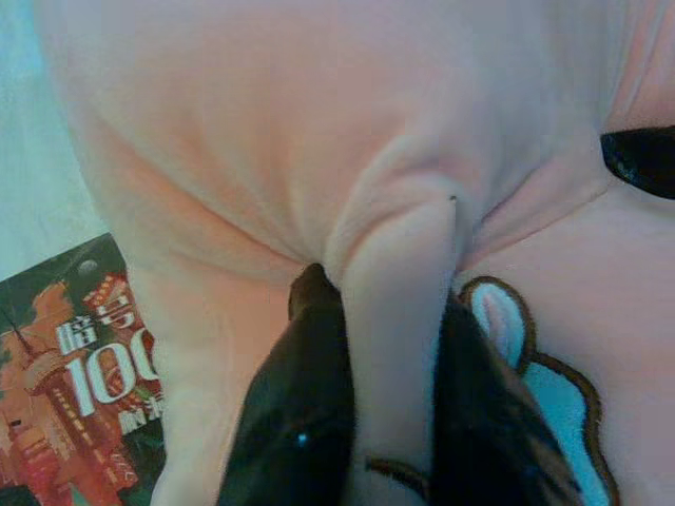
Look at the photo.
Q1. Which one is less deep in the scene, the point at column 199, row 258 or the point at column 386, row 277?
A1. point at column 386, row 277

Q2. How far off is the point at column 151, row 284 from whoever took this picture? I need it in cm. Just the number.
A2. 12.2

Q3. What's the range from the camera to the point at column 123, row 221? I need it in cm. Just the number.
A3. 10.4

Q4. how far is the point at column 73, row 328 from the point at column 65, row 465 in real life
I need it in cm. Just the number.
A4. 5.4

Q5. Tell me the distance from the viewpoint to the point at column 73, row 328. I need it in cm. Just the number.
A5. 18.2

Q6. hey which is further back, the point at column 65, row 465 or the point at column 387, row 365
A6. point at column 65, row 465

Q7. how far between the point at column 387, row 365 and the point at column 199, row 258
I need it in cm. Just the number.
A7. 6.4

